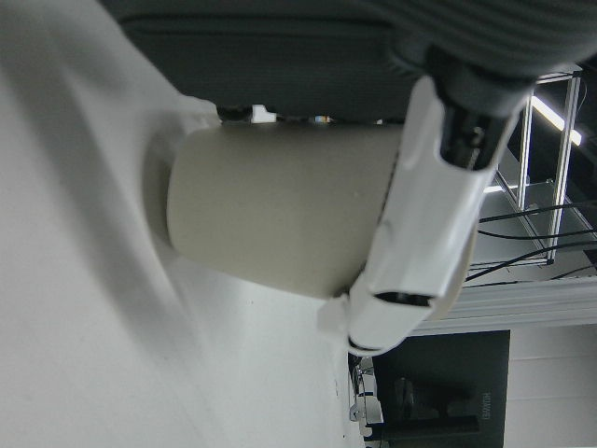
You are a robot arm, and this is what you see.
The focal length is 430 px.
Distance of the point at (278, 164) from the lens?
129 millimetres
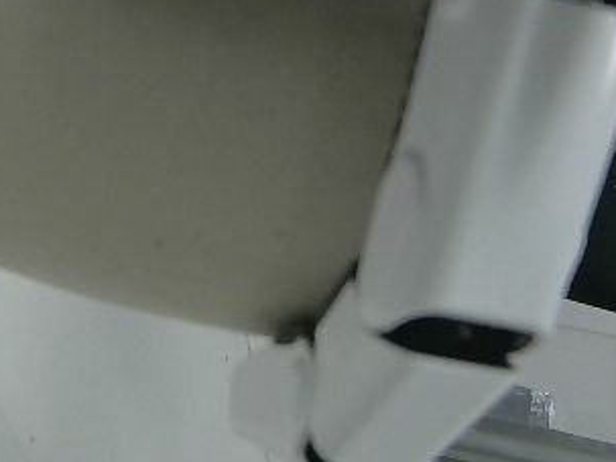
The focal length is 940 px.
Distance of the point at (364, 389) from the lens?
98 millimetres
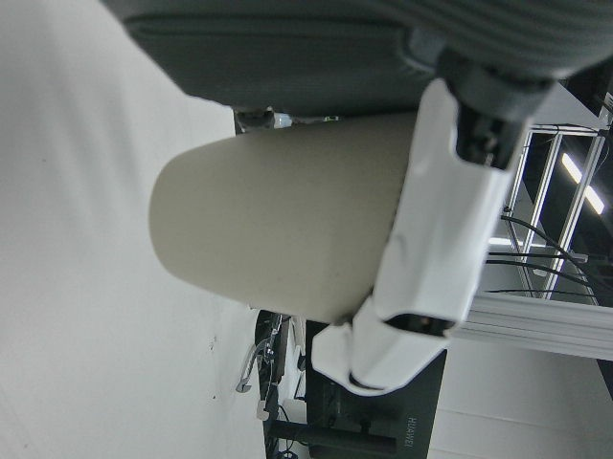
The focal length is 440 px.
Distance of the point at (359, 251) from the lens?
104 millimetres
